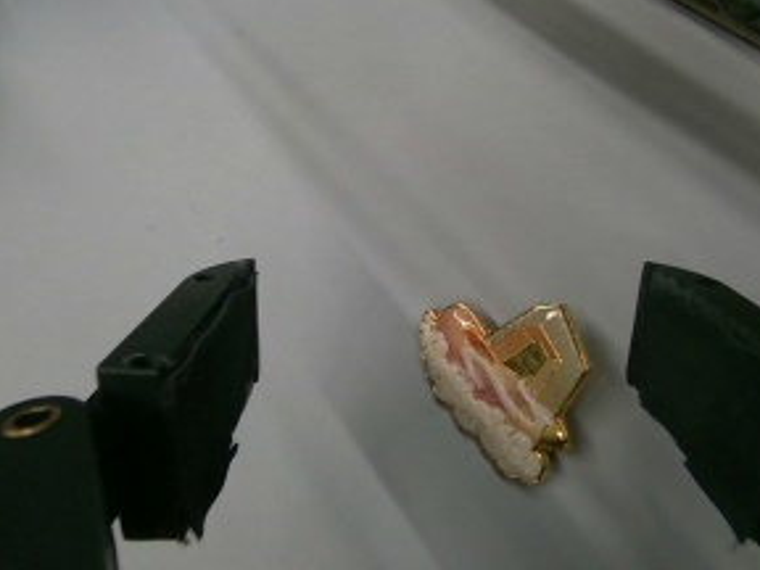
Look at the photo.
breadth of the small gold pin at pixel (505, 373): 0.027 metres
